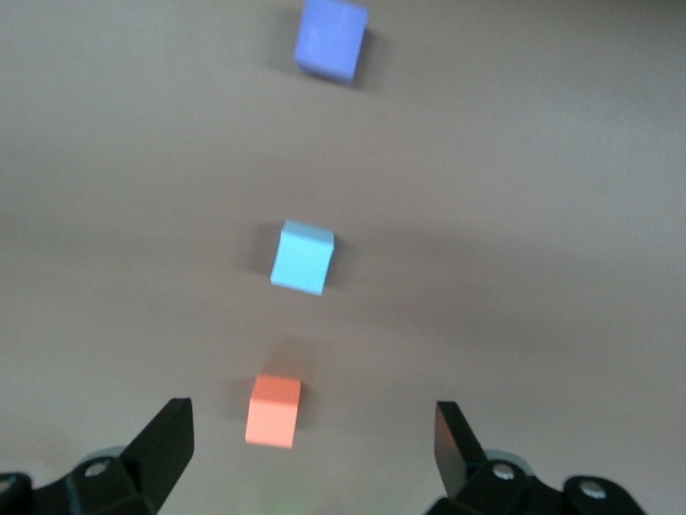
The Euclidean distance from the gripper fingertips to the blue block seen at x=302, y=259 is 307 mm.
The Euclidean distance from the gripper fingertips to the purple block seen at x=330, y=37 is 362 mm.
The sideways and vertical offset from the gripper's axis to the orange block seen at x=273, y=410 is 76 mm left and 171 mm down.
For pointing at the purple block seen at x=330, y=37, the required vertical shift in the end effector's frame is up.
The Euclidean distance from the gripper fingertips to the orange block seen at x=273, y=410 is 388 mm.
